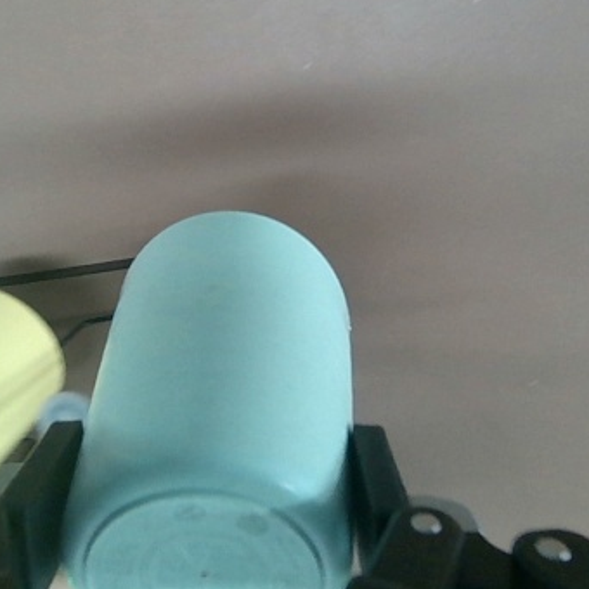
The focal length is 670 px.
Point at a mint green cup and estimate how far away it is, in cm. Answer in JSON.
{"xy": [205, 517], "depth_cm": 11.6}
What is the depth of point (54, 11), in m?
0.34
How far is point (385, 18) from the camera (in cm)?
33.3
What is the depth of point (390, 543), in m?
0.11
